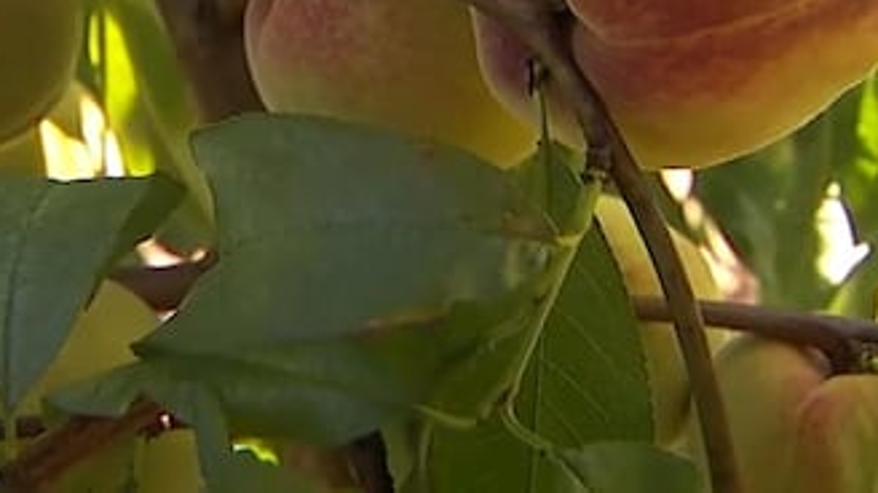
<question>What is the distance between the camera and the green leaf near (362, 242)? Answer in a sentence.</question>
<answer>I'd estimate 0.465 metres.</answer>
